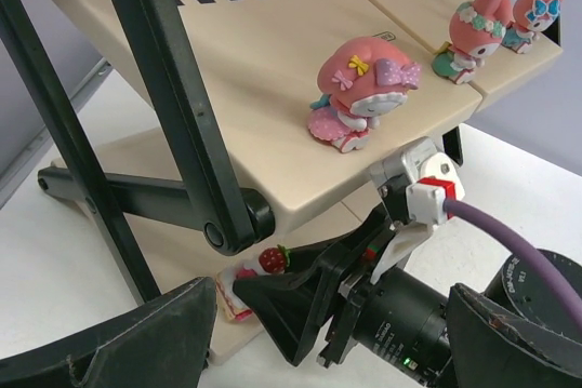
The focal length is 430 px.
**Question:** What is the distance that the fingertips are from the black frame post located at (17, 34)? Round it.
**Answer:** 10 in.

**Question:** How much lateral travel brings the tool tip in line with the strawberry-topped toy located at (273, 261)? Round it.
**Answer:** Left: 2 in.

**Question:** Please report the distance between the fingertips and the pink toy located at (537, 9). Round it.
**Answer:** 15 in.

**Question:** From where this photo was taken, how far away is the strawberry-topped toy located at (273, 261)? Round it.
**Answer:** 13 in.

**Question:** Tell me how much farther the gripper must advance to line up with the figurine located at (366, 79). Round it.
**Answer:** 4 in.

